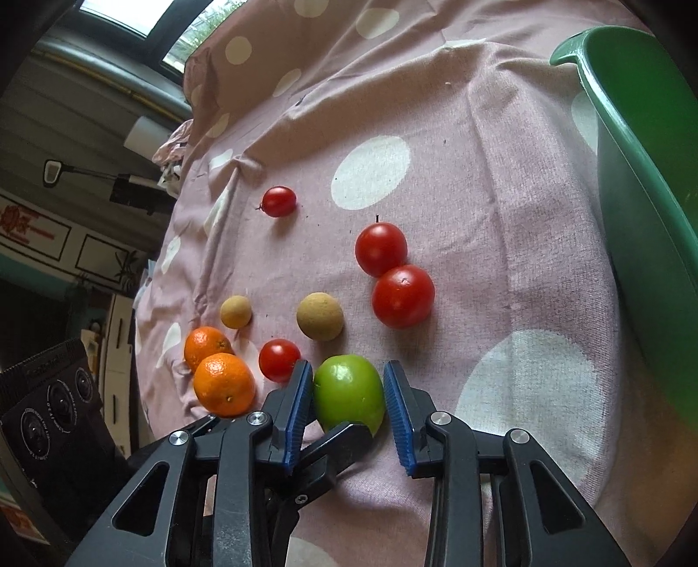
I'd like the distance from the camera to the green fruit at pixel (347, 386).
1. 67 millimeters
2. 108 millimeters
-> 2.
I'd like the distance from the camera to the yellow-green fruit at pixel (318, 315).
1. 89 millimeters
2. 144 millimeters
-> 2.
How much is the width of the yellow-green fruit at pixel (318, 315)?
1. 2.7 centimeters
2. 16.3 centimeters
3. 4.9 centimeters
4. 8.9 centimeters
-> 1.
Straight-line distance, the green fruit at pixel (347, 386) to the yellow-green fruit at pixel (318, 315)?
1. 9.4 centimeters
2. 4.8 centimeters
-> 2.
